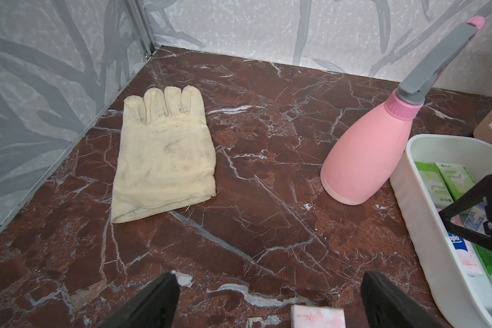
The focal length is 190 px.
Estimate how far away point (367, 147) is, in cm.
22.0
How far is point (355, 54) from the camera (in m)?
0.49
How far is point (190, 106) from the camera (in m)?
0.36
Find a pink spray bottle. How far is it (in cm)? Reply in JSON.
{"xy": [363, 157], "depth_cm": 22.7}
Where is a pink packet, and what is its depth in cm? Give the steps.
Position in the image: (317, 323)
Endpoints: (291, 325), (345, 325)
Span in pixels = 345 - 291 = 54 px
Physical span ≈ 5.1 cm
Distance = focal length × physical span / span in pixels = 190 × 5.1 / 54 = 17.9 cm
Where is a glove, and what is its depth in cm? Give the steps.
Position in the image: (167, 155)
Endpoints: (119, 154), (215, 154)
Span in pixels = 215 - 119 = 96 px
Physical span ≈ 14.3 cm
Distance = focal length × physical span / span in pixels = 190 × 14.3 / 96 = 28.3 cm
